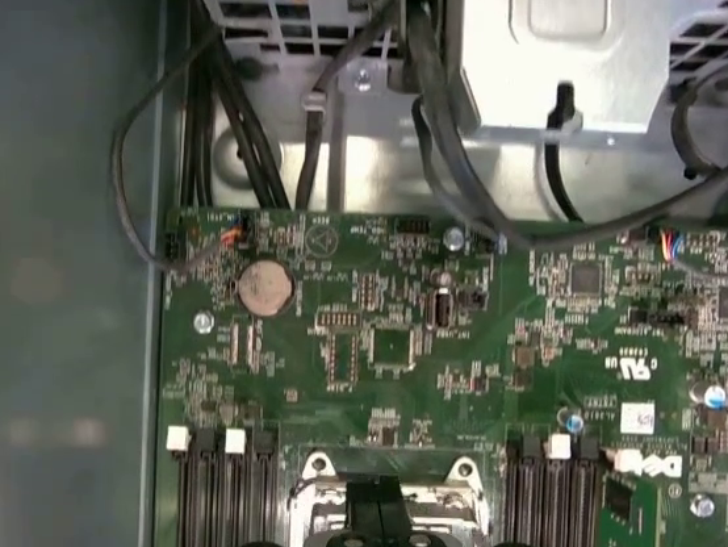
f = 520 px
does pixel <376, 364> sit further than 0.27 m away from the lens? no
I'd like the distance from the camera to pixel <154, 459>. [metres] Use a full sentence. In camera coordinates, pixel <154, 459> has a depth of 0.194 m.
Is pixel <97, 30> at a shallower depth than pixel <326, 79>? yes
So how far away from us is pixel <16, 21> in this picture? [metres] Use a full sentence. The distance from the camera to pixel <16, 21> comes out to 0.106 m.
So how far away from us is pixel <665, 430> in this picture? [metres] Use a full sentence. From the viewpoint of this photo, pixel <665, 430> is 0.202 m away.
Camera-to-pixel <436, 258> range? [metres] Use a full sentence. Looking through the camera, pixel <436, 258> is about 0.202 m away.
